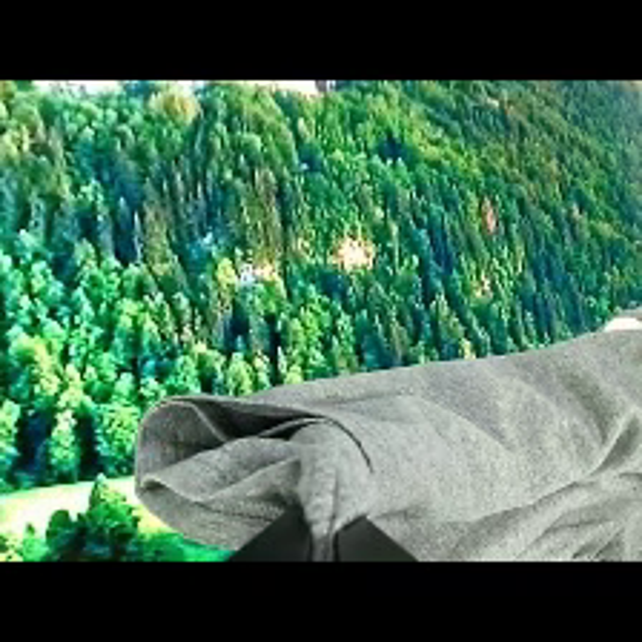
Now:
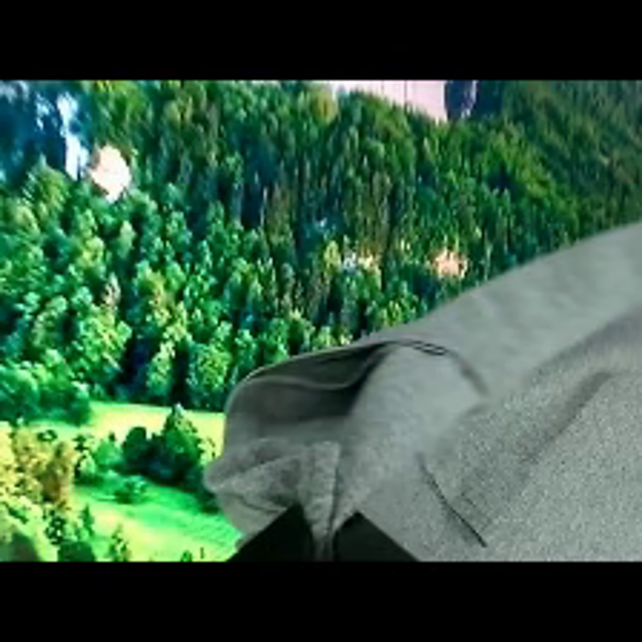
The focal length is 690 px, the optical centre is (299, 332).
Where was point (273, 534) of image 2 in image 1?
on the gripper
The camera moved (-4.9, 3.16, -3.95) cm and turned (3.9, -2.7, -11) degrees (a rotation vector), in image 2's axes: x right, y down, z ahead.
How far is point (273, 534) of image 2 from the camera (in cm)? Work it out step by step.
Match in image 1: it moves with the camera, so can't triangulate
Depth by eye ≈ 10.7 cm
